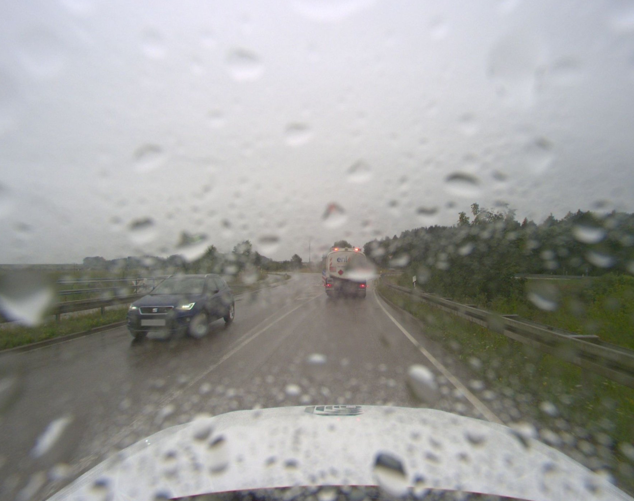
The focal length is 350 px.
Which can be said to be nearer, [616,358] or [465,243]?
[616,358]

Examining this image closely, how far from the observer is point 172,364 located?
8.41 meters

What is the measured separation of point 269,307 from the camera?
15533mm

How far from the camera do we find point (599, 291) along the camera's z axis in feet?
20.7

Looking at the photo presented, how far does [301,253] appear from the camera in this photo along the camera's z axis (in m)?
20.8

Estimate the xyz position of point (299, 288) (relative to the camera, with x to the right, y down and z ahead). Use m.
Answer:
(-1.01, 2.19, 20.49)

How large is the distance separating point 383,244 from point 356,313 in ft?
14.1

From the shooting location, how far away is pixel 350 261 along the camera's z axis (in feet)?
67.7

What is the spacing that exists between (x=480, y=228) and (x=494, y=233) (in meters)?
0.73

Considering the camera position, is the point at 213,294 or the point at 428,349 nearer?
the point at 428,349

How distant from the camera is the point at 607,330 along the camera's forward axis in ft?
19.8

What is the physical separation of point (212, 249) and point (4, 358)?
2849 inches

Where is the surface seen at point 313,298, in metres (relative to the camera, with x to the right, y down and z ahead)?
(-0.19, 2.87, 21.00)

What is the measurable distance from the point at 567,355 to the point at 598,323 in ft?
9.28

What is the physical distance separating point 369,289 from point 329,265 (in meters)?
2.75

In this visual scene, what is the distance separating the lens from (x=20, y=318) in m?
8.28

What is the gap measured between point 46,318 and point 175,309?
161 inches

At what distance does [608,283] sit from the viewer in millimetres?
6157

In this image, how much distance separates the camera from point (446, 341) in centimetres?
700

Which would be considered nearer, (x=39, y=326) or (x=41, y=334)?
(x=41, y=334)

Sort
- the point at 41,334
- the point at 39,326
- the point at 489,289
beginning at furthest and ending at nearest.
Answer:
the point at 489,289
the point at 39,326
the point at 41,334

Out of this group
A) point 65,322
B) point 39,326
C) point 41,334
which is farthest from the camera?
point 65,322

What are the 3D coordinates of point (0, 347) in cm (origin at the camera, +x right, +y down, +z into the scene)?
(-653, 198, 732)
